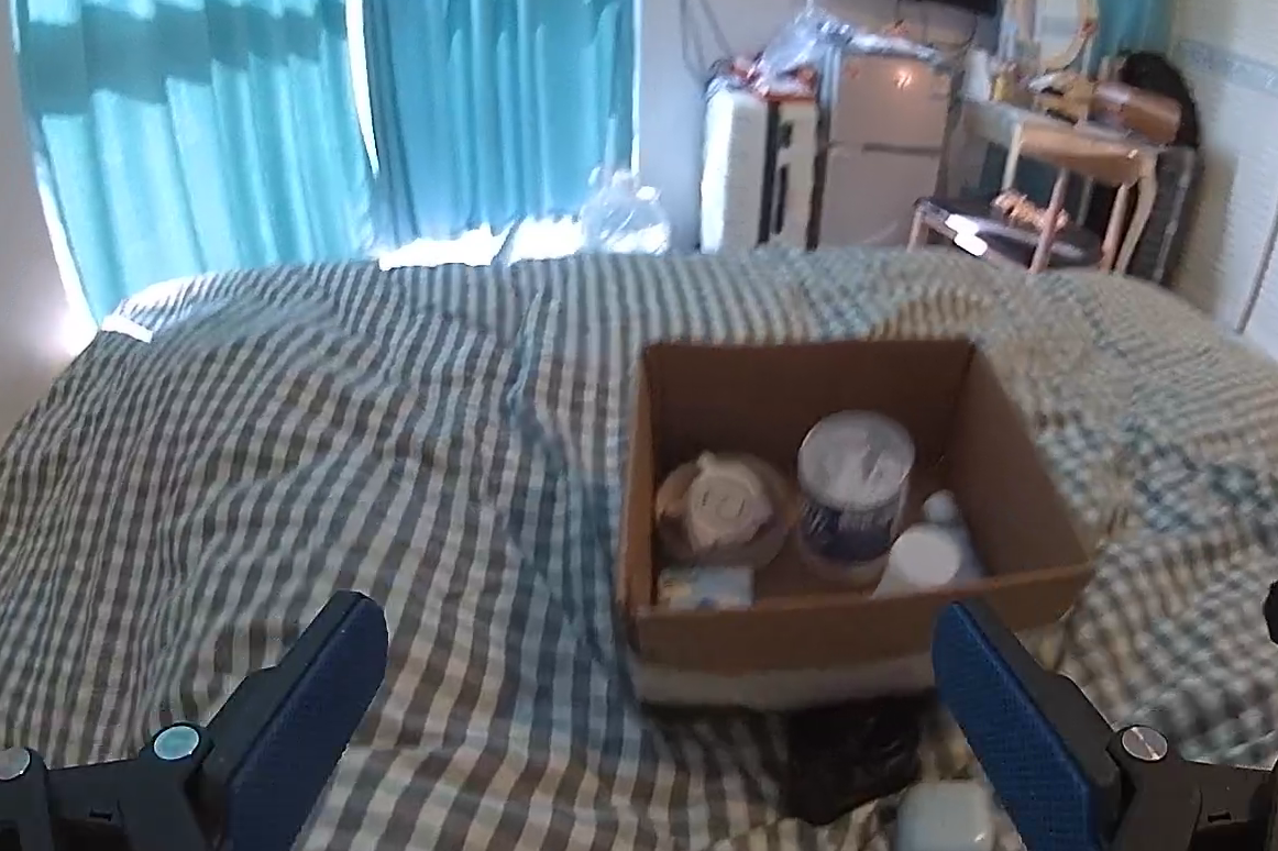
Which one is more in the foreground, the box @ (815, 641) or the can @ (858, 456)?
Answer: The box.
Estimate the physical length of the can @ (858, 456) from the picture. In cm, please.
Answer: 8.9 centimetres.
